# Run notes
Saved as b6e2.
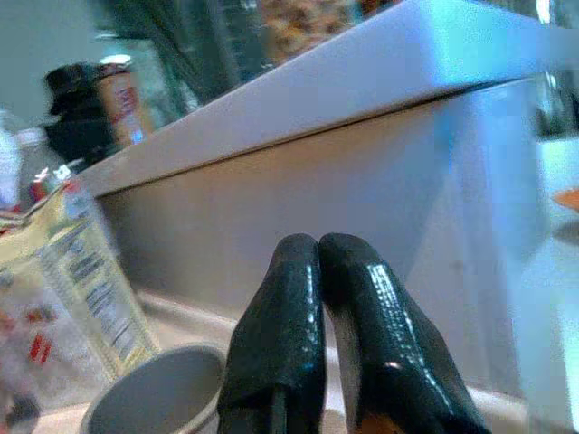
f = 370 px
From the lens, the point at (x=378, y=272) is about 0.074 metres away.
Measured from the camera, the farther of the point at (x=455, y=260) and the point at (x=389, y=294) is the point at (x=455, y=260).
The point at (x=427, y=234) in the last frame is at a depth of 0.179 metres.
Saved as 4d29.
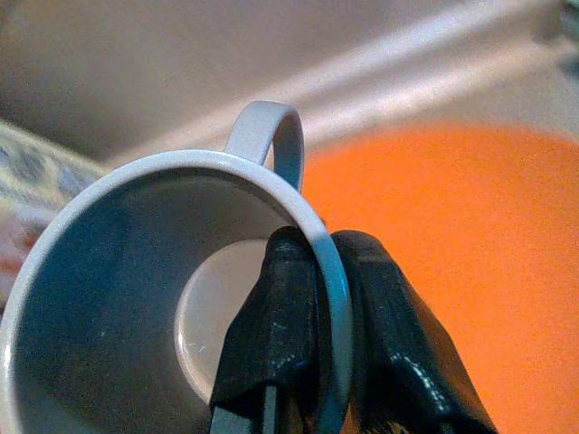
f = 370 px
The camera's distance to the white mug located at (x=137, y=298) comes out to 0.119 metres.
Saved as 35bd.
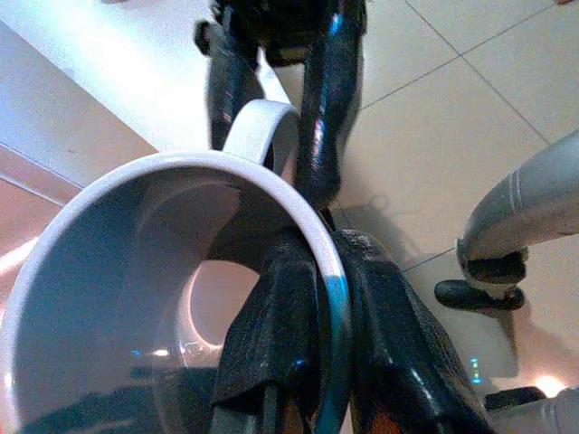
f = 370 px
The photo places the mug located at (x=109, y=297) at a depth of 0.112 metres.
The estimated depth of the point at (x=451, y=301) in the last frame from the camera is 0.719 metres.
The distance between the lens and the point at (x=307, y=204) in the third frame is 0.080 metres.
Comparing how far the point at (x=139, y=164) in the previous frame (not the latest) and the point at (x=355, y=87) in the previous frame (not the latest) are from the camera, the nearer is the point at (x=139, y=164) in the previous frame (not the latest).
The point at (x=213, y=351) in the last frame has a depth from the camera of 0.139 metres.
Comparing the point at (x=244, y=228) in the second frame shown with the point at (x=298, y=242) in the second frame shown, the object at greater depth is the point at (x=244, y=228) in the second frame shown.
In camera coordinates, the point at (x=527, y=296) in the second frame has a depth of 0.161 metres.
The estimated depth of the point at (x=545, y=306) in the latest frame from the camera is 0.687 metres.
